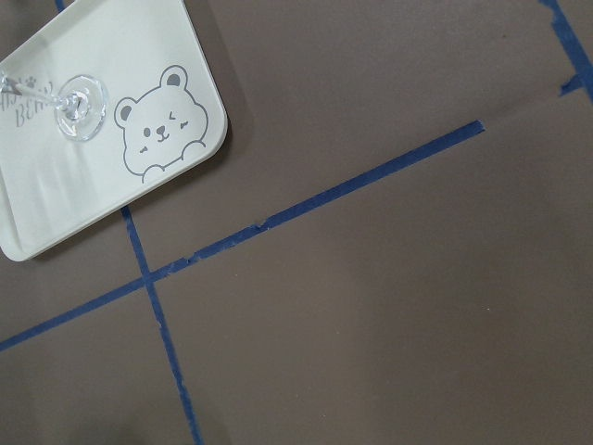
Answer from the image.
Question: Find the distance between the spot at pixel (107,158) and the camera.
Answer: 43.7cm

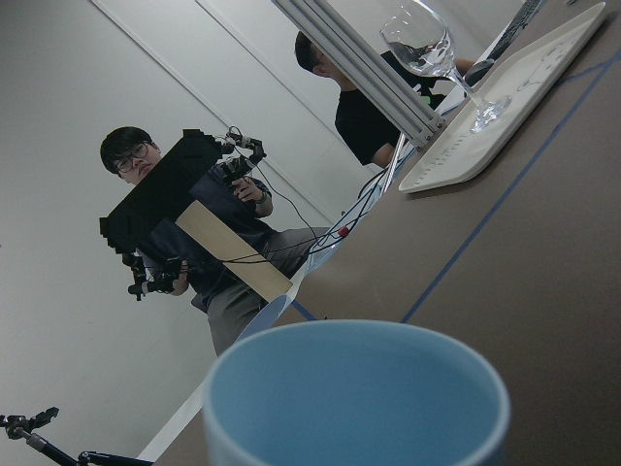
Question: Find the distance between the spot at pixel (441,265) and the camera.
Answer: 44.1cm

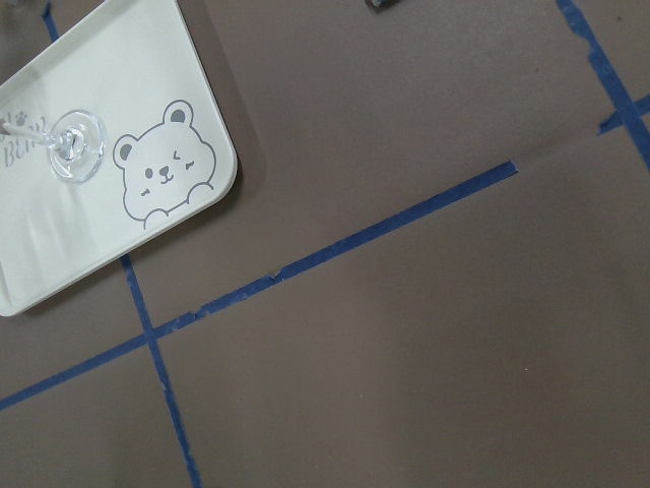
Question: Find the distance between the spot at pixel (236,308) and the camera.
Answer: 38.3cm

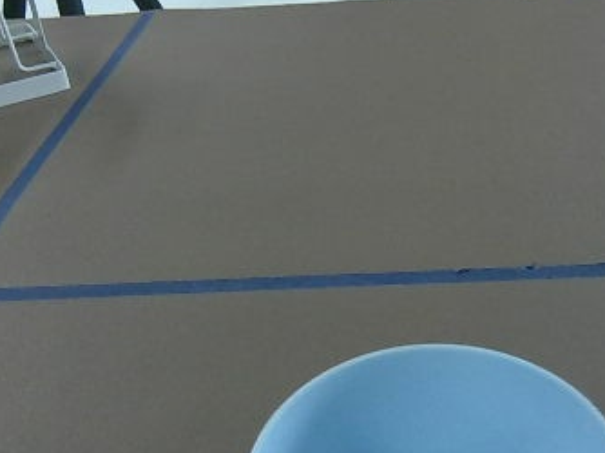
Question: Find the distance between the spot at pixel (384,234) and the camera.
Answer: 39.9cm

